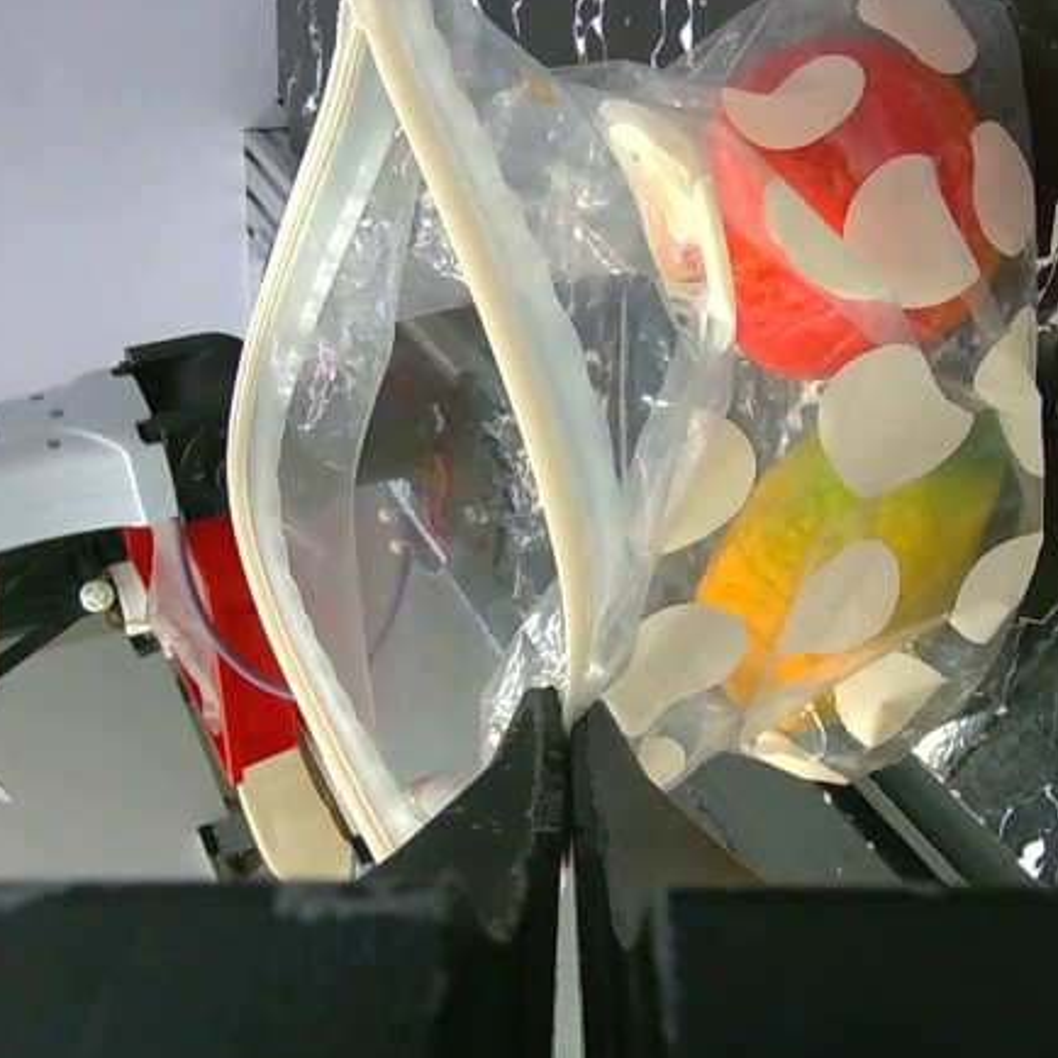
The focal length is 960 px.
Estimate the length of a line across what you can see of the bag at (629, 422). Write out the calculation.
Physical size ≈ 17.3 cm
Edges: (232, 422), (1039, 422)
Size in the image = 1039 - 232 = 807 px
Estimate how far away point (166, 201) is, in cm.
69.2
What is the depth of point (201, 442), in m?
0.440
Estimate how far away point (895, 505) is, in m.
0.188
